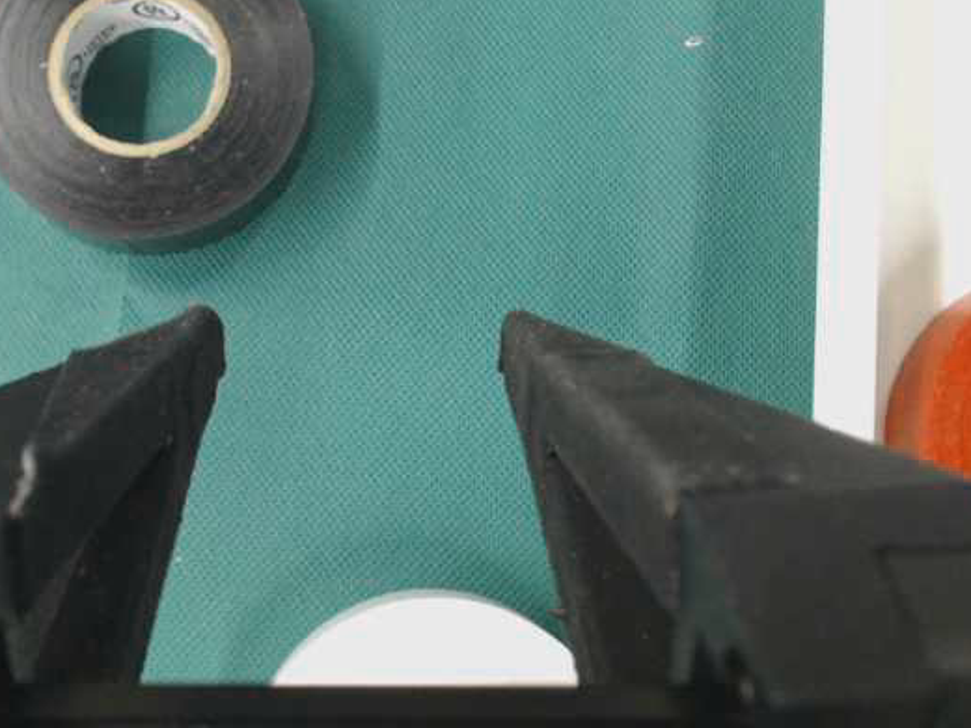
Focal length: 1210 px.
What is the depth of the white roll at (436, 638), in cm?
23.0
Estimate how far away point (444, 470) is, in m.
0.25
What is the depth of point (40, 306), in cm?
25.5
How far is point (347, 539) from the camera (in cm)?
24.9
